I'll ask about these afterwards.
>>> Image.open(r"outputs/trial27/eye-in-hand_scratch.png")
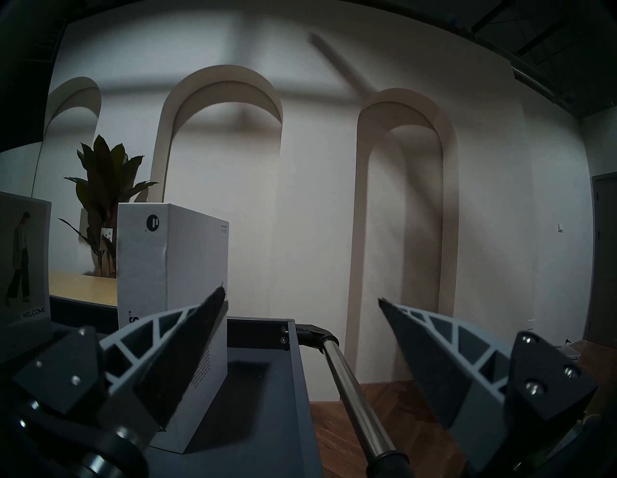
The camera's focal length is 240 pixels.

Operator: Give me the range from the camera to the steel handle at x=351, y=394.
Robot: 0.8 feet
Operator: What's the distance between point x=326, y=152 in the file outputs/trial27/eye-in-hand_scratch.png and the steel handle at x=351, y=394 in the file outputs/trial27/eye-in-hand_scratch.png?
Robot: 4.9 feet
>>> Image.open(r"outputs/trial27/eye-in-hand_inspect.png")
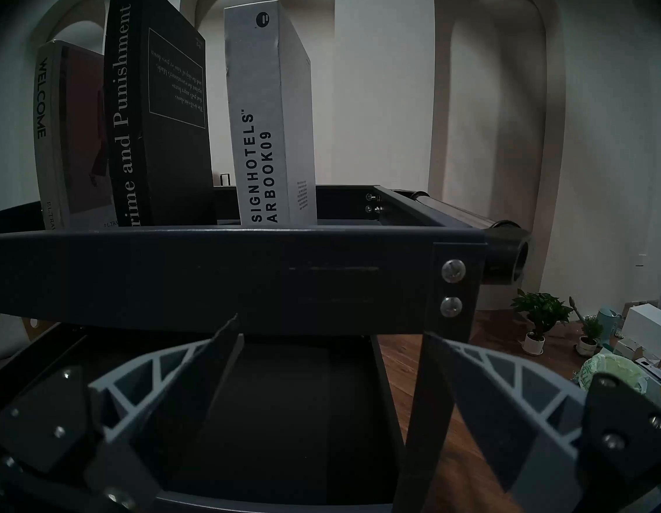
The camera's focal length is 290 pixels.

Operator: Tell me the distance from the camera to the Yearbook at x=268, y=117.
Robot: 0.8 feet
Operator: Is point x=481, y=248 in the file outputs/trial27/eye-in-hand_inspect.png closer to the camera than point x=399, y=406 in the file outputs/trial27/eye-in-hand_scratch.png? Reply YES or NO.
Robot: YES
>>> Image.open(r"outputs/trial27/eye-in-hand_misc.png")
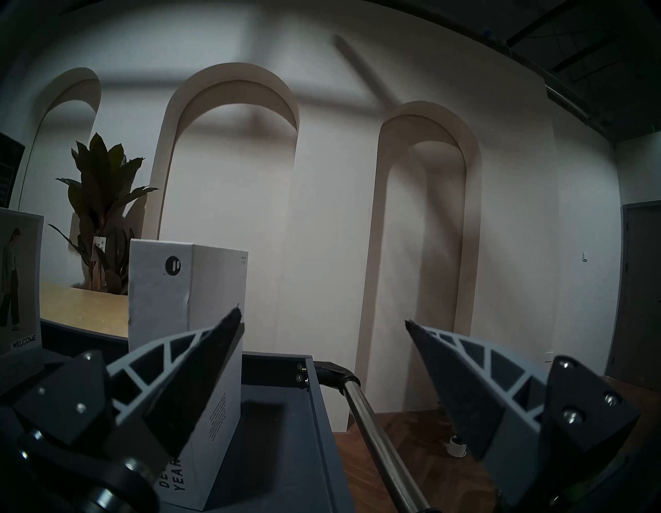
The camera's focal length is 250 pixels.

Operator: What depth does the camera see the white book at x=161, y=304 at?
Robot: 0.5 feet
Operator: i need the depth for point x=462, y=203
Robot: 6.2 feet
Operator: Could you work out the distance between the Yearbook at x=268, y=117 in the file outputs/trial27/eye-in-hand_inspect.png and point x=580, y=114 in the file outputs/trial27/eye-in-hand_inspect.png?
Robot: 6.6 feet
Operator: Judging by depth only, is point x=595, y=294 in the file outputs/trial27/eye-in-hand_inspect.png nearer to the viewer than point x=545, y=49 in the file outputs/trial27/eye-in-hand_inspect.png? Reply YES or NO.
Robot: NO
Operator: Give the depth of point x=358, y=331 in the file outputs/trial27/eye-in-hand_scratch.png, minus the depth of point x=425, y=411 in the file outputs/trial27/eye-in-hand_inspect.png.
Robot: 5.0 feet
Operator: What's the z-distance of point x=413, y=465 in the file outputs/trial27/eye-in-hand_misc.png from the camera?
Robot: 3.9 feet
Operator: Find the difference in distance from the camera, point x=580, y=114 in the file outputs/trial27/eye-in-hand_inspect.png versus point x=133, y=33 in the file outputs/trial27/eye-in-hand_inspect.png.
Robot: 3.8 feet
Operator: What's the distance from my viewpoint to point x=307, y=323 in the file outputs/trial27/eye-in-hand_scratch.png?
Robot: 4.9 feet
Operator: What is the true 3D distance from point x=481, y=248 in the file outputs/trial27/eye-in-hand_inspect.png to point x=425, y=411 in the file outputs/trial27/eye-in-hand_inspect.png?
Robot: 0.4 feet
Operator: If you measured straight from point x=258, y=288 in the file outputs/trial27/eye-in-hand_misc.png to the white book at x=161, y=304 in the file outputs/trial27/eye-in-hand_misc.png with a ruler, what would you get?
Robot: 4.9 feet
